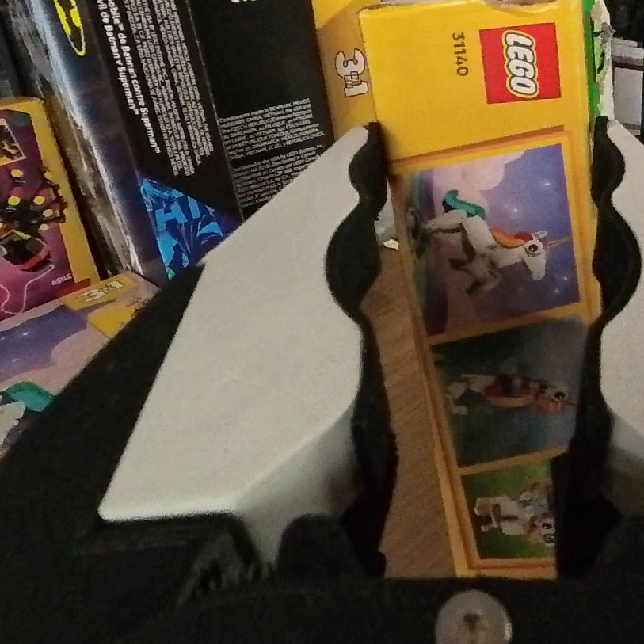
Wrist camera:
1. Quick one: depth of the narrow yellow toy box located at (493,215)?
About 13.3 centimeters.
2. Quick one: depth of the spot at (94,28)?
About 29.8 centimeters.
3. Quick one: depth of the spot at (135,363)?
About 8.9 centimeters.
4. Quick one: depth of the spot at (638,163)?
About 10.1 centimeters.
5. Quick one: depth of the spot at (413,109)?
About 12.6 centimeters.
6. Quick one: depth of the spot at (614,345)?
About 7.5 centimeters.
